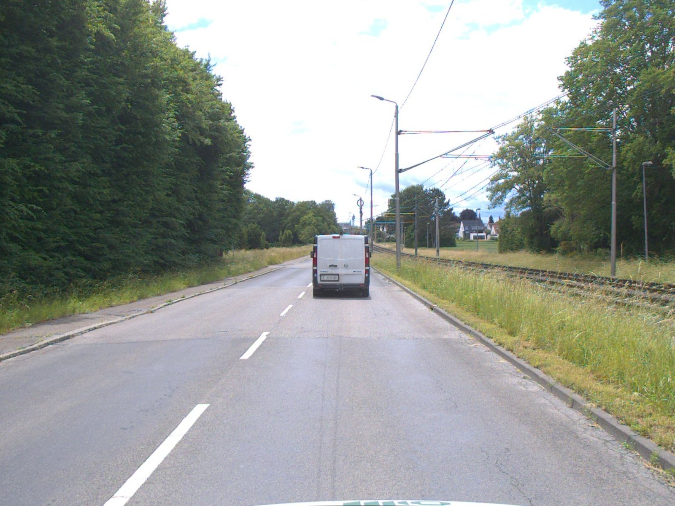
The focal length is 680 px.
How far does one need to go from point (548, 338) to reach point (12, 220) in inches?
622

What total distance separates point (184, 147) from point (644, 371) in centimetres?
3182

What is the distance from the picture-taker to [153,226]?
31687 millimetres

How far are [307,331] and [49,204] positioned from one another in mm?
12404

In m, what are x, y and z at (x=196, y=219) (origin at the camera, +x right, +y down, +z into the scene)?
(-8.04, -1.85, 39.28)

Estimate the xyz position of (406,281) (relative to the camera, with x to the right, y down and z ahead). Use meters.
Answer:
(2.83, 1.11, 27.88)

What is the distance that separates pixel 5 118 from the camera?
19987mm

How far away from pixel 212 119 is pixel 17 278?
69.2ft

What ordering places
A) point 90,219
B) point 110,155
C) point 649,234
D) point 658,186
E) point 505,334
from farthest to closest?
1. point 649,234
2. point 658,186
3. point 110,155
4. point 90,219
5. point 505,334

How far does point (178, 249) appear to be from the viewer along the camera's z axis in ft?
118

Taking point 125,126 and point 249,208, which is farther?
point 249,208

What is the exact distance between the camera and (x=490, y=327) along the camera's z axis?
12090 mm

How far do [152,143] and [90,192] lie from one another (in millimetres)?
4434

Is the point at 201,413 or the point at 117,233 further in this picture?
the point at 117,233

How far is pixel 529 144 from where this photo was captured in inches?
3021

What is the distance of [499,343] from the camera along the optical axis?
34.0ft

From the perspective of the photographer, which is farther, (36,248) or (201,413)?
(36,248)

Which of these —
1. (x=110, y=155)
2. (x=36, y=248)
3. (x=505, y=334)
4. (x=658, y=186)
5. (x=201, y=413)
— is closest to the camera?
(x=201, y=413)

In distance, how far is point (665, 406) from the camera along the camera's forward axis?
6.03m

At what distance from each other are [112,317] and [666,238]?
39768mm

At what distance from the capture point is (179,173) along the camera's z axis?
116ft

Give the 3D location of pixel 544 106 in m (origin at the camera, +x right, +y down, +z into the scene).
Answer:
(15.67, -10.56, 50.91)

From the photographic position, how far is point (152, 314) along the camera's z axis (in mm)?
16810
